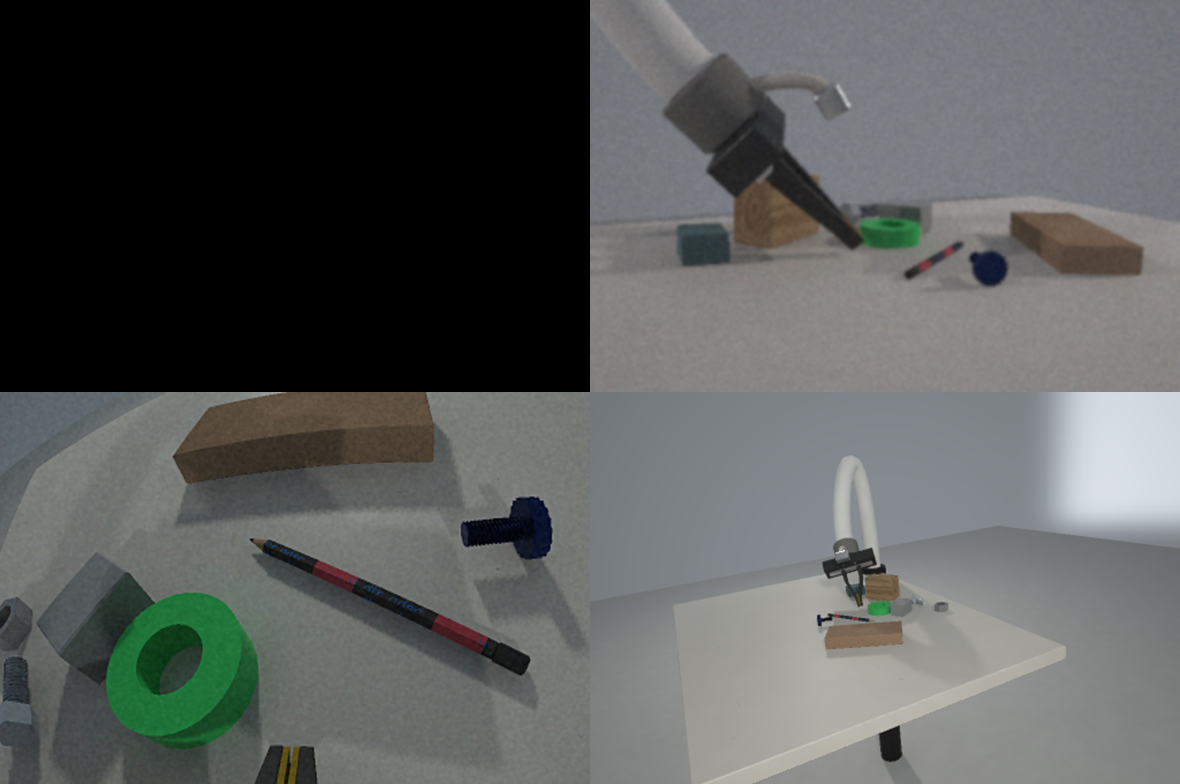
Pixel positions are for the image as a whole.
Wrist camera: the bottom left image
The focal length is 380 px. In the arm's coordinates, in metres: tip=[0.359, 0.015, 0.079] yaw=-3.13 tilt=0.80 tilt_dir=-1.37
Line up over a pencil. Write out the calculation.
Pencil: pixel (402, 607)
Going straight down, the gripper lands at: (300, 772)
Error right in the picture ≈ 0.041 m
Error up in the picture ≈ 0.063 m
Picture right, in the arm's axes = (cos(yaw), sin(yaw)) = (cos(-3.13), sin(-3.13)) = (-1.000, -0.012)
Picture up, in the arm's axes = (-sin(yaw), cos(yaw)) = (0.012, -1.000)
Move = error right × picture right + error up × picture up = 0.041 × (-1.000, -0.012) + 0.063 × (0.012, -1.000) = (-0.040, -0.063) m
Goal = tip + move = (0.359, 0.015) + (-0.040, -0.063) = (0.319, -0.048) m
Length of the move = √((-0.040)² + (-0.063)²) = 0.075 m
Lined up before moving (within 0.02 m)? 0.075 ≥ 0.02, so no
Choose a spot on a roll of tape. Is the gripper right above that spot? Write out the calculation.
Roll of tape: pixel (204, 693)
Going straight down, the gripper lands at: (300, 772)
Error right in the picture ≈ -0.033 m
Error up in the picture ≈ 0.024 m
Picture right, in the arm's axes = (cos(yaw), sin(yaw)) = (cos(-3.13), sin(-3.13)) = (-1.000, -0.012)
Picture up, in the arm's axes = (-sin(yaw), cos(yaw)) = (0.012, -1.000)
Move = error right × picture right + error up × picture up = -0.033 × (-1.000, -0.012) + 0.024 × (0.012, -1.000) = (0.033, -0.024) m
Goal = tip + move = (0.359, 0.015) + (0.033, -0.024) = (0.392, -0.009) m
Length of the move = √(0.033² + (-0.024)²) = 0.041 m
Lined up (within 0.02 m)? 0.041 ≥ 0.02, so no
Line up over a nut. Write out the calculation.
Nut: pixel (13, 626)
Going straight down, the gripper lands at: (300, 772)
Error right in the picture ≈ -0.195 m
Error up in the picture ≈ 0.072 m
Picture right, in the arm's axes = (cos(yaw), sin(yaw)) = (cos(-3.13), sin(-3.13)) = (-1.000, -0.012)
Picture up, in the arm's axes = (-sin(yaw), cos(yaw)) = (0.012, -1.000)
Move = error right × picture right + error up × picture up = -0.195 × (-1.000, -0.012) + 0.072 × (0.012, -1.000) = (0.196, -0.070) m
Goal = tip + move = (0.359, 0.015) + (0.196, -0.070) = (0.555, -0.055) m
Length of the move = √(0.196² + (-0.070)²) = 0.208 m
Lined up before moving (within 0.02 m)? 0.208 ≥ 0.02, so no
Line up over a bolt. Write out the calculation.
Bolt: pixel (516, 528)
Going straight down, the gripper lands at: (300, 772)
Error right in the picture ≈ 0.096 m
Error up in the picture ≈ 0.092 m
Picture right, in the arm's axes = (cos(yaw), sin(yaw)) = (cos(-3.13), sin(-3.13)) = (-1.000, -0.012)
Picture up, in the arm's axes = (-sin(yaw), cos(yaw)) = (0.012, -1.000)
Move = error right × picture right + error up × picture up = 0.096 × (-1.000, -0.012) + 0.092 × (0.012, -1.000) = (-0.095, -0.093) m
Goal = tip + move = (0.359, 0.015) + (-0.095, -0.093) = (0.264, -0.078) m
Length of the move = √((-0.095)² + (-0.093)²) = 0.133 m
Lined up before moving (within 0.02 m)? 0.133 ≥ 0.02, so no
